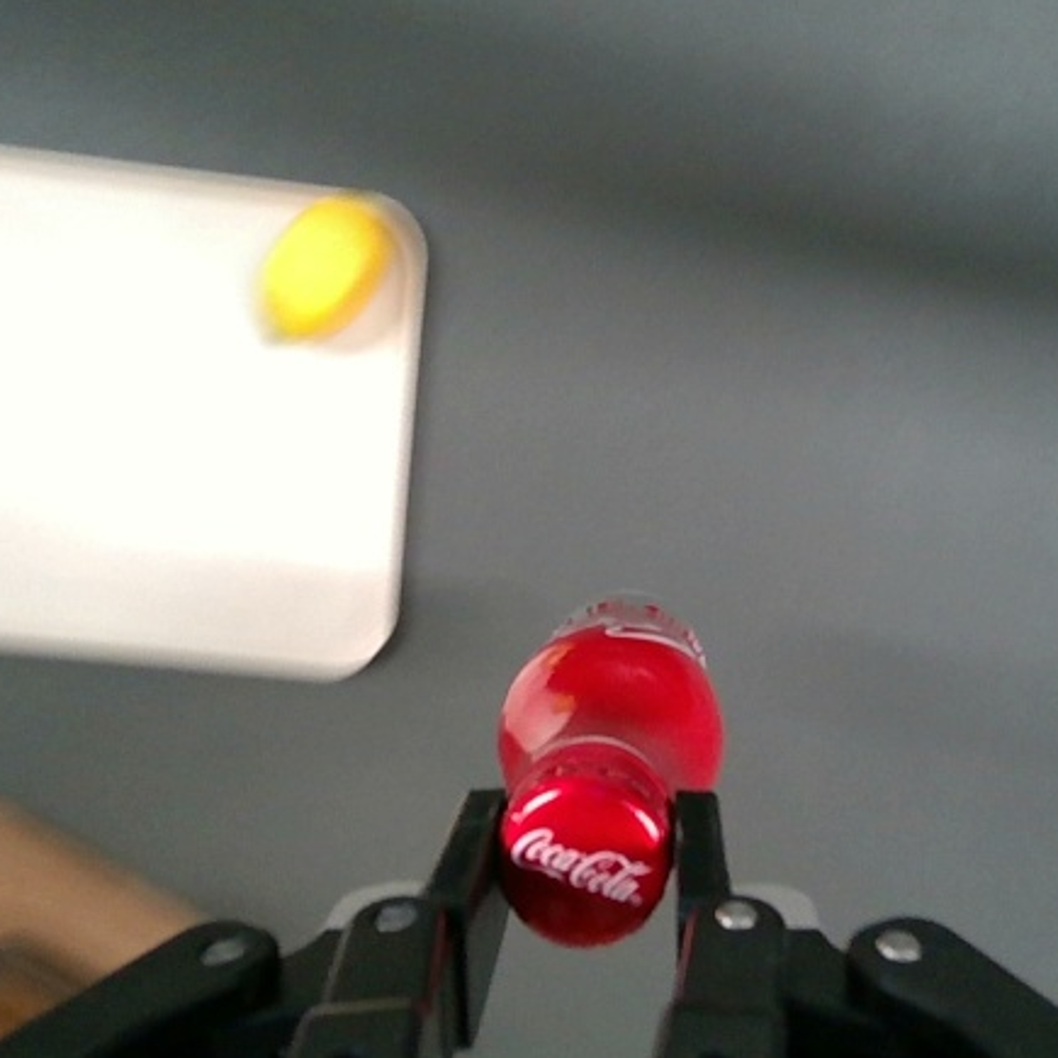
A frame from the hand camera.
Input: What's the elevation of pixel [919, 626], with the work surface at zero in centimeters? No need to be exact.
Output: 0 centimetres.
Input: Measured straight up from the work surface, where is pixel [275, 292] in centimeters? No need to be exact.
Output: 4 centimetres.
